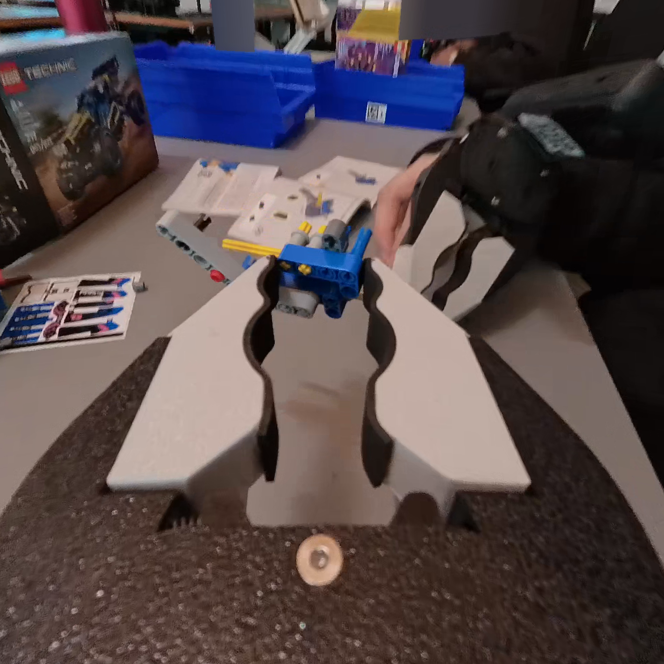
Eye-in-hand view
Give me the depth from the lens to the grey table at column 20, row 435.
About 200 mm from the camera.
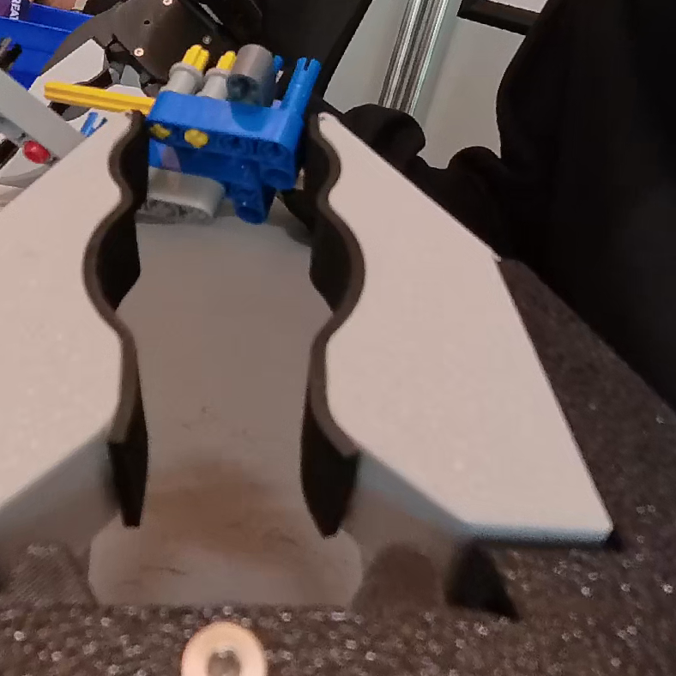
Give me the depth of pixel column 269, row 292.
About 394 mm from the camera.
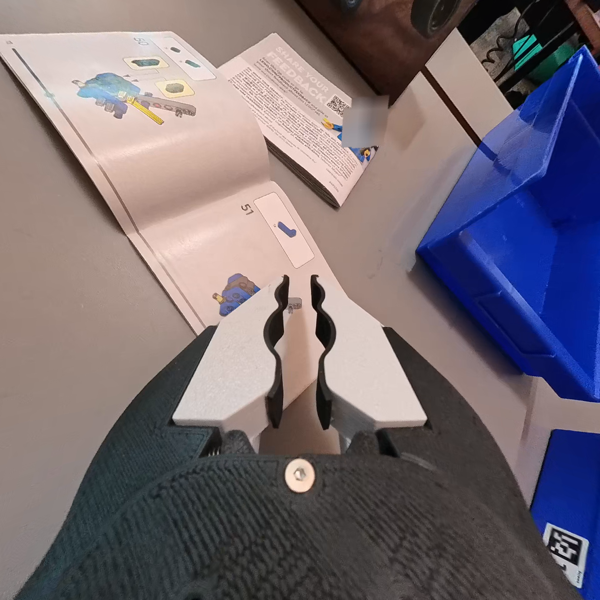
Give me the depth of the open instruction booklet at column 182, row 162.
About 143 mm from the camera.
